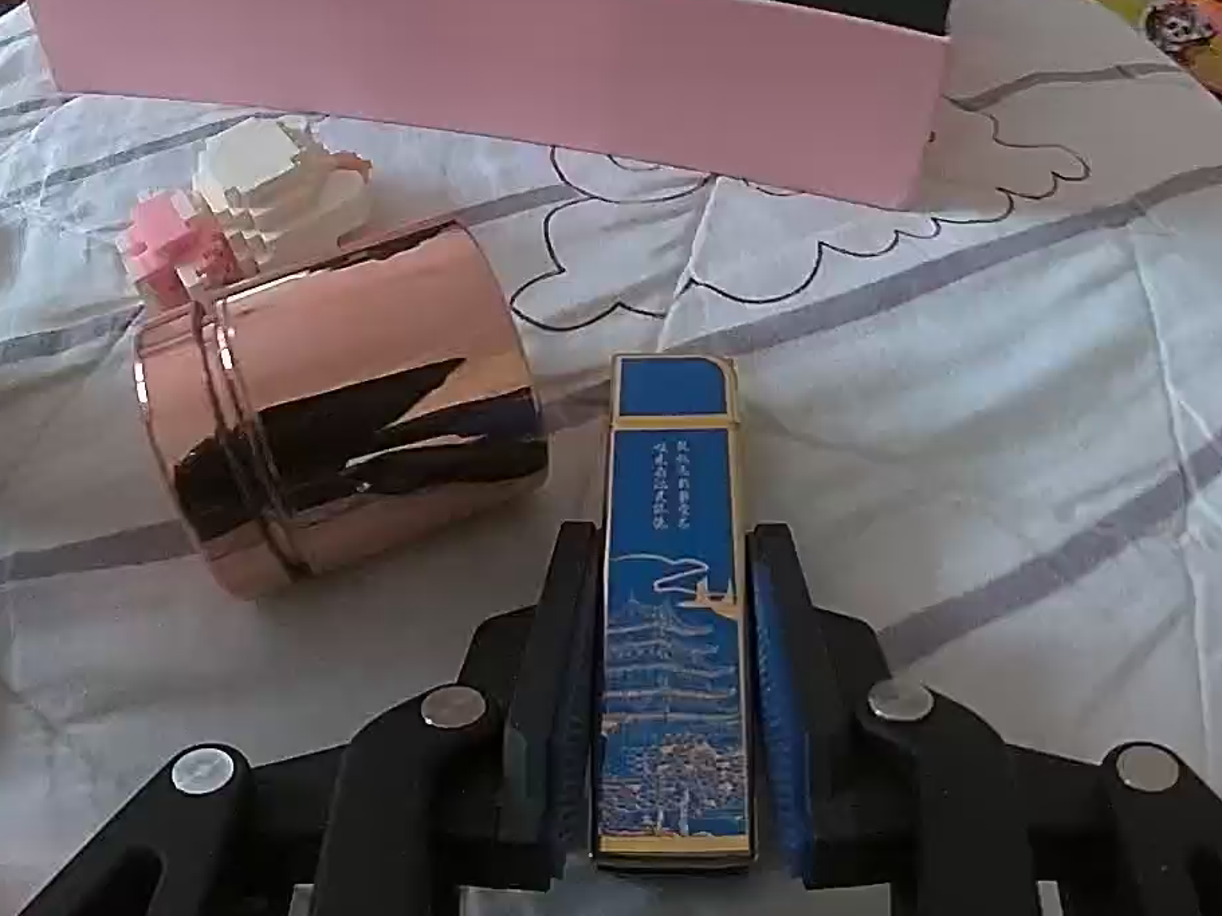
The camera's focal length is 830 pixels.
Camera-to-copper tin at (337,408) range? 98 millimeters
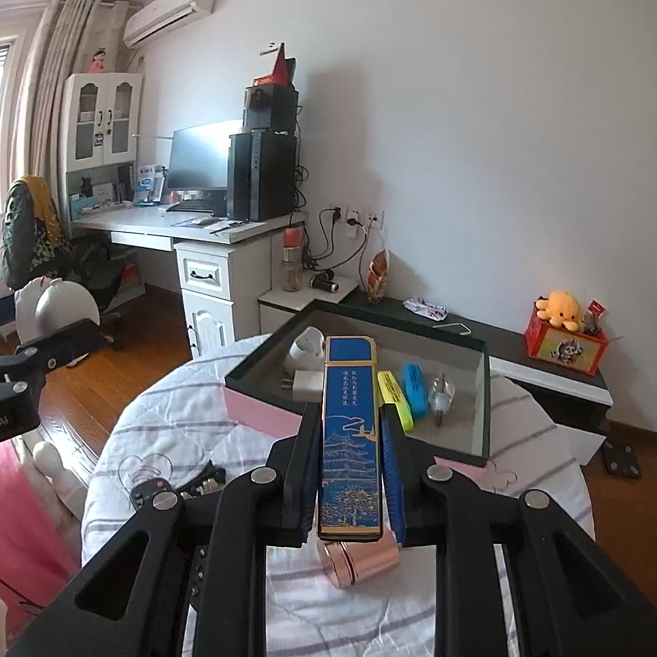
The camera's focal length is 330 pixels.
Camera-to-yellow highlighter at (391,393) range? 387 millimeters
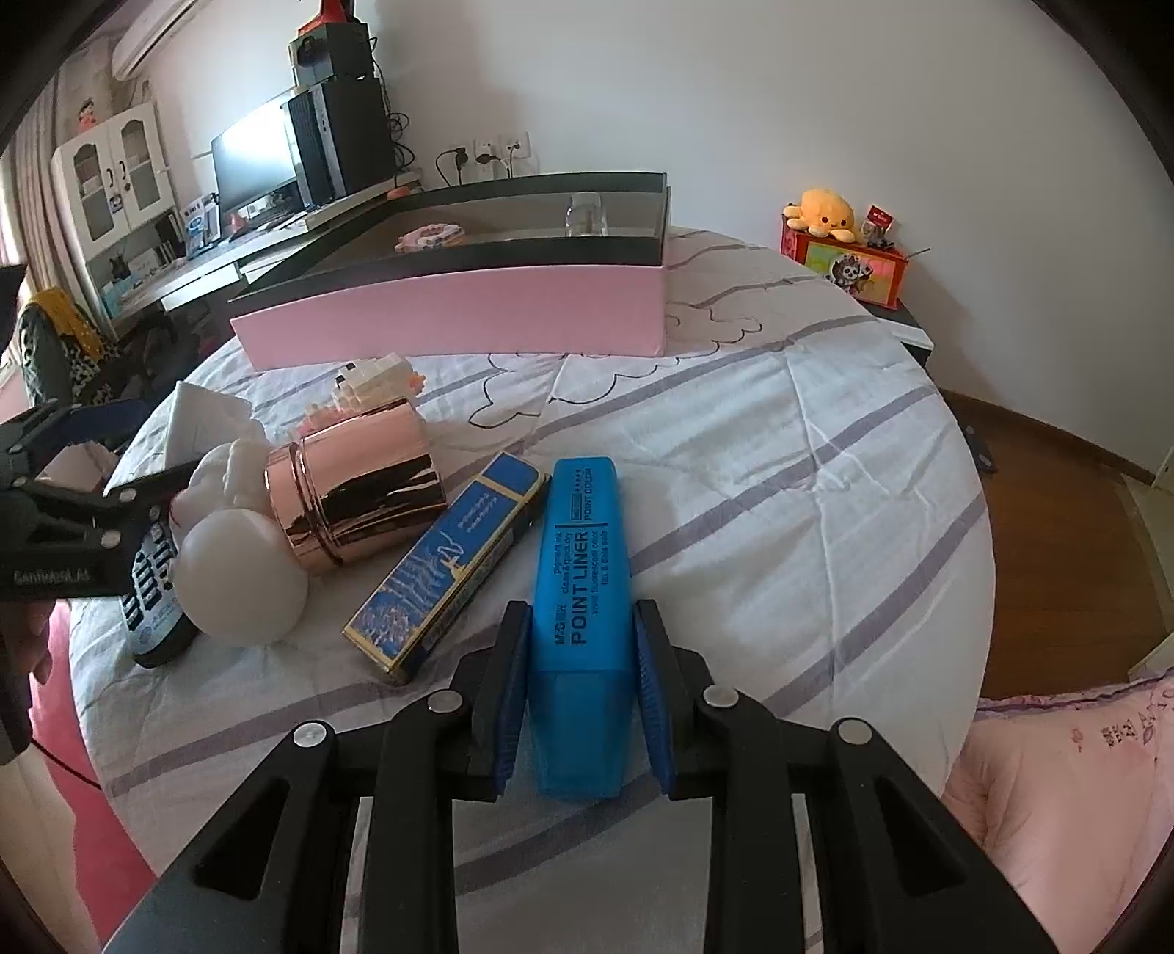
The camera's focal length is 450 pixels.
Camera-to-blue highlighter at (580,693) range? 90 millimeters
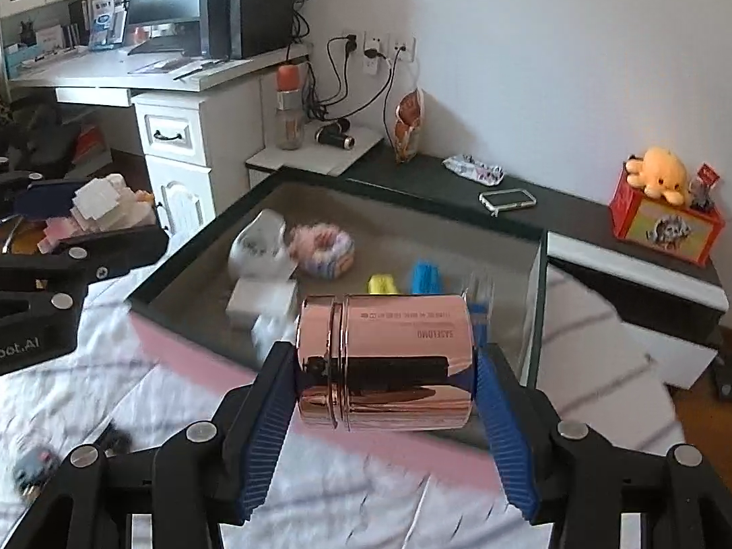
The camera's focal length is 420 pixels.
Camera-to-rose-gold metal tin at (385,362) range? 106 millimeters
